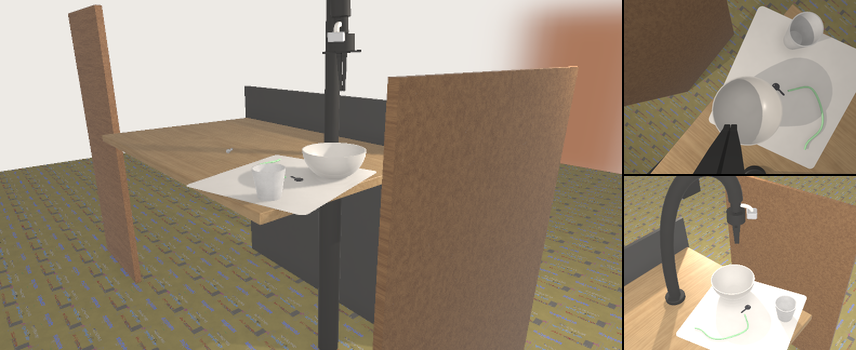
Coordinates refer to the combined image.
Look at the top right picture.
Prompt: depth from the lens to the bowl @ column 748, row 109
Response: 15.4 inches

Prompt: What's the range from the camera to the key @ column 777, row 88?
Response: 15.1 inches

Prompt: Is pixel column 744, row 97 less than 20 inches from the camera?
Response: yes

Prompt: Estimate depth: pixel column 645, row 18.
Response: 15.4 inches

